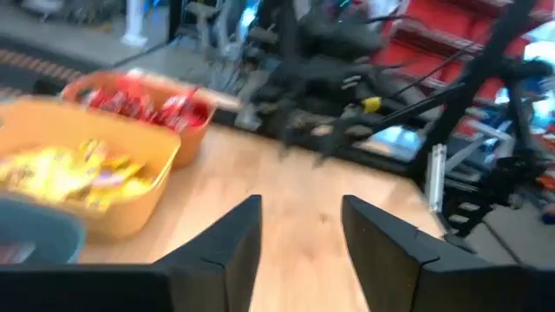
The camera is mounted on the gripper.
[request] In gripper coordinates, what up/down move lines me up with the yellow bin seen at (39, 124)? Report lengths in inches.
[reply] 1.0 inches down
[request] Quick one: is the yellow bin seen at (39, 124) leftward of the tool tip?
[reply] yes
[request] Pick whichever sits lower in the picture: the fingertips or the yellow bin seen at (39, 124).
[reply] the fingertips
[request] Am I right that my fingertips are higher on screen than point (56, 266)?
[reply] yes
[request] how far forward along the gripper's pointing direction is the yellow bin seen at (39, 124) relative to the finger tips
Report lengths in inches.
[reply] 10.1 inches
